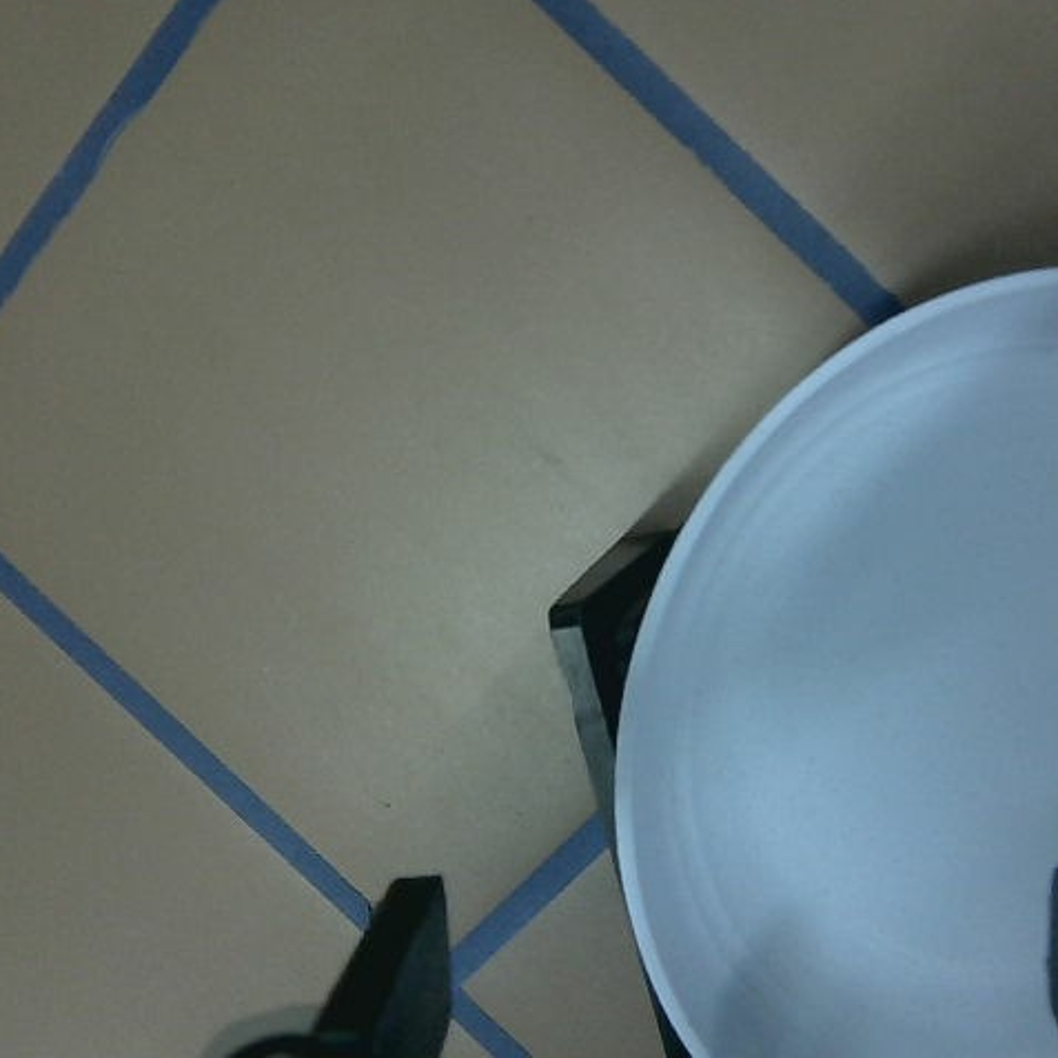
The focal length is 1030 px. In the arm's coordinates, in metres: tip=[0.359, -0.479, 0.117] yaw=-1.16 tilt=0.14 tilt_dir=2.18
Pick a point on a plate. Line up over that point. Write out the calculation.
Plate: at (1008, 613)
Going straight down, the gripper lands at: (765, 729)
Error right in the picture ≈ 0.057 m
Error up in the picture ≈ 0.023 m
Picture right, in the arm's axes = (cos(yaw), sin(yaw)) = (cos(-1.16), sin(-1.16)) = (0.399, -0.917)
Picture up, in the arm's axes = (-sin(yaw), cos(yaw)) = (0.917, 0.399)
Move = error right × picture right + error up × picture up = 0.057 × (0.399, -0.917) + 0.023 × (0.917, 0.399) = (0.044, -0.043) m
Target = tip + move = (0.359, -0.479) + (0.044, -0.043) = (0.403, -0.522) m
Distance to move = √(0.044² + (-0.043)²) = 0.062 m
Already lined up (within 0.02 m)? 0.062 ≥ 0.02, so no
